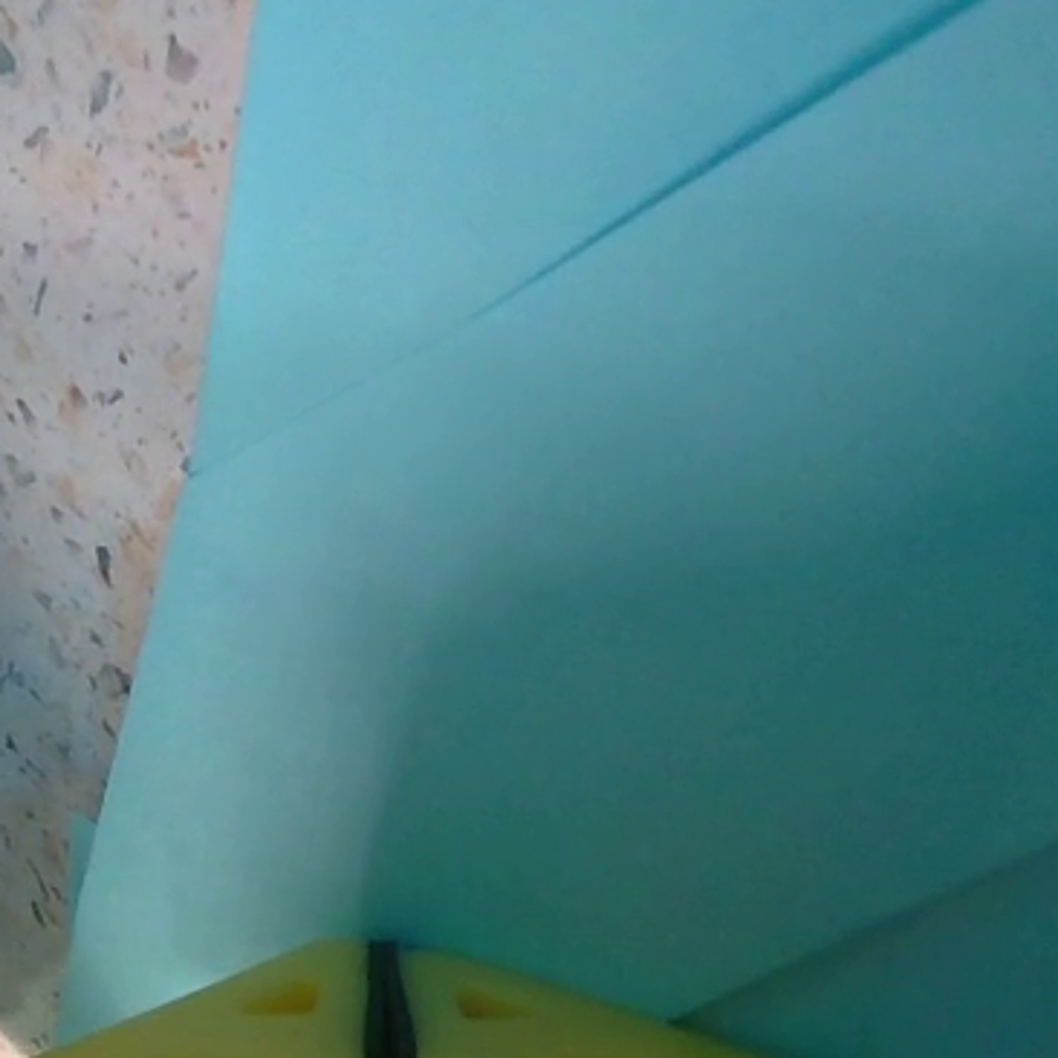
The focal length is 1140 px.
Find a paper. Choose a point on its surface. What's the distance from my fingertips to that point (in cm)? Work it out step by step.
Where the fingertips would meet: pixel (394, 995), depth ≈ 9.3 cm
Paper: pixel (825, 547), depth ≈ 5.9 cm
Ahead = object depth - fingertip depth = 5.9 - 9.3 = -3.4 cm
Right of the fingertips ≈ 2.2 cm
Down from the fingertips ≈ -3.6 cm
Total distance = √(ahead² + right² + down²) = √((-3.4)² + 2.2² + (-3.6)²) = 5.4 cm
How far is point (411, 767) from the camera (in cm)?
8.4
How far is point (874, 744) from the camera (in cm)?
6.1
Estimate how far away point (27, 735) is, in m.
0.120
